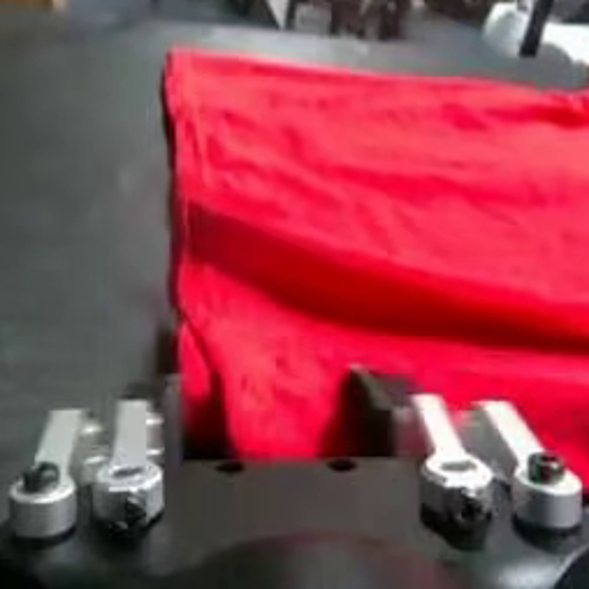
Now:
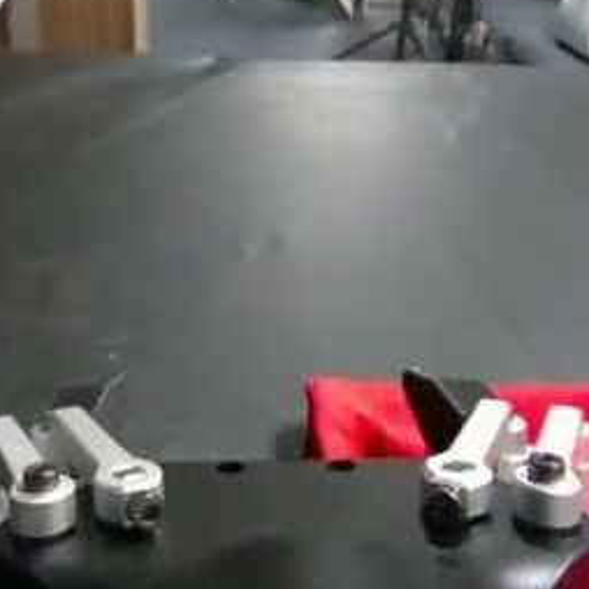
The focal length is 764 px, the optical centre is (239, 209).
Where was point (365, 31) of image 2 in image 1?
hidden
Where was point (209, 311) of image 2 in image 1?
[81, 236]
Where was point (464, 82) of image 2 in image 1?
[365, 54]
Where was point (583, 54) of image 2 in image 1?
hidden
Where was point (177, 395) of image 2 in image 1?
[36, 307]
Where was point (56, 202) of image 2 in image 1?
out of view
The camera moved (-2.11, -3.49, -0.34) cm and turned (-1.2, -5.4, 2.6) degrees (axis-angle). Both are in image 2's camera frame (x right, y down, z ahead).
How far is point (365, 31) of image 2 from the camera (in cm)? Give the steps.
Same point in image 1: hidden, so can't triangulate
Depth by eye ≈ 301.4 cm
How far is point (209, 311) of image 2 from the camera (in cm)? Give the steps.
Same point in image 1: (81, 236)
Lens distortion: small
With the camera's turn undone = (81, 236) rotated by (1.2, 5.4, -2.6) degrees = (156, 225)
Disparity in y = 225 − 311 = -86 px
Pixels from centre = 225 − 209 = 16 px
Depth = (focal length × move down − pixels from centre × move ahead) ÷ disparity = (764 × (-3.49) − 16 × (-0.34)) ÷ (-86) = (-2666.36 − (-5.44)) ÷ (-86) = -2660.92 ÷ (-86) = 30.9 cm
